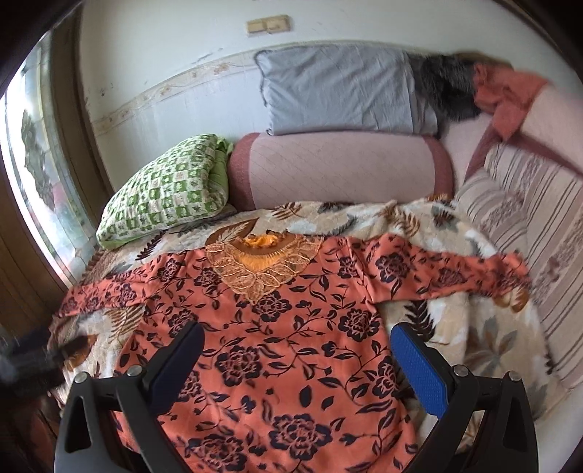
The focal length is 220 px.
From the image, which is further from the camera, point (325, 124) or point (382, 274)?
point (325, 124)

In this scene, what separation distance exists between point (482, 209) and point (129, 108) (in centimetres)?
157.8

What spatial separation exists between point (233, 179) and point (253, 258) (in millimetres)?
375

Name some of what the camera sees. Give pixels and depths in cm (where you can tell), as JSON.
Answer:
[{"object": "window", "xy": [40, 171]}, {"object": "green checked pillow", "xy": [164, 189], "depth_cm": 59.7}, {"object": "leaf-print blanket", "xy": [456, 328], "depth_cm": 27.5}, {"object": "pink bolster", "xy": [339, 167], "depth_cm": 67.7}, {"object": "grey pillow", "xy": [339, 98], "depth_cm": 64.3}, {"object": "striped cushion", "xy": [528, 226]}]

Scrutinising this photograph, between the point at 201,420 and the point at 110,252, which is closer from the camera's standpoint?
the point at 201,420

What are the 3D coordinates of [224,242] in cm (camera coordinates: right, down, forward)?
(-18.3, -3.6, 55.6)

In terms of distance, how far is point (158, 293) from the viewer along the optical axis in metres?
0.434

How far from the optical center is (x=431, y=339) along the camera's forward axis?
0.299 metres

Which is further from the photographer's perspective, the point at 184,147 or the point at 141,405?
the point at 184,147

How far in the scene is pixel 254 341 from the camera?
1.107 ft

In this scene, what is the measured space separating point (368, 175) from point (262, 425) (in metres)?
0.717

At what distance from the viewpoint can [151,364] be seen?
70 mm

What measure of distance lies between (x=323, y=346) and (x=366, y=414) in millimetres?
125

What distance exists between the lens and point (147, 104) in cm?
73.9

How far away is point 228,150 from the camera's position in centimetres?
78.2

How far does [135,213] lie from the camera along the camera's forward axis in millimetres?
585

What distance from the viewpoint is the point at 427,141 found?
654mm

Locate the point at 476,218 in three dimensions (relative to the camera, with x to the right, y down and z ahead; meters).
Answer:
(0.542, -0.113, 0.503)
